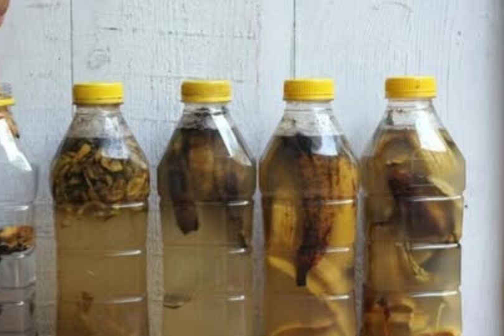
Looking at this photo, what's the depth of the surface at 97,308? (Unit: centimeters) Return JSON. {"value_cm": 119.4}
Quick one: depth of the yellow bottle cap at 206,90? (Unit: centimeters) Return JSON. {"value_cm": 118.9}
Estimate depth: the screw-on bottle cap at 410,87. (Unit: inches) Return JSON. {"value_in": 47.5}
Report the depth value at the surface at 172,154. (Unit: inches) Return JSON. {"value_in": 47.3}
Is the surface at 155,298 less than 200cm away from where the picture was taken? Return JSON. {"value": true}
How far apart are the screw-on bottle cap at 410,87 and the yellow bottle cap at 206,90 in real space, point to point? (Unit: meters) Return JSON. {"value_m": 0.167}
